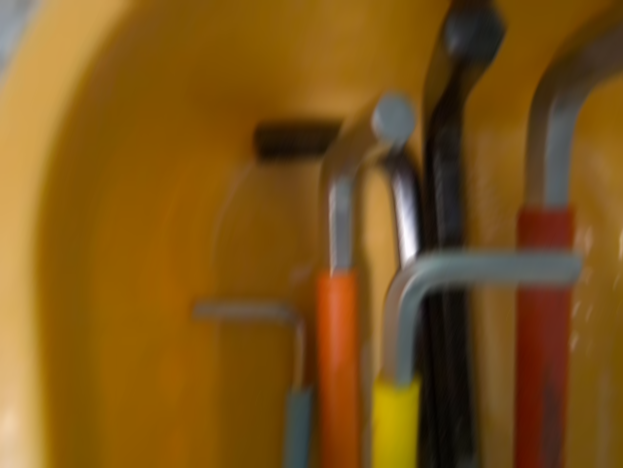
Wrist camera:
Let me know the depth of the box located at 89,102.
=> approximately 62 millimeters
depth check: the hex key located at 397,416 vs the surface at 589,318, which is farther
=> the surface at 589,318
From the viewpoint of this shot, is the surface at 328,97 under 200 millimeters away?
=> yes
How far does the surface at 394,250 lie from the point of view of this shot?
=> approximately 109 millimeters
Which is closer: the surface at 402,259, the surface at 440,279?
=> the surface at 440,279
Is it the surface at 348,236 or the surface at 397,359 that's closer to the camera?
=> the surface at 397,359
